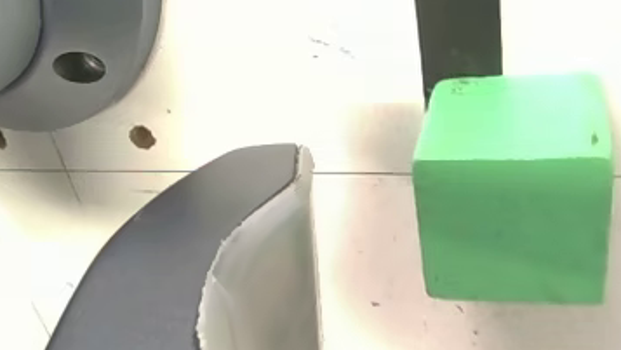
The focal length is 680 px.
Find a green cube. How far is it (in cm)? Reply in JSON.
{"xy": [512, 157], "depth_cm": 13.7}
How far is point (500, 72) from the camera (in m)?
0.168
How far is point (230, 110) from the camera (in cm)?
19.8
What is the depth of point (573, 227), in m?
0.142
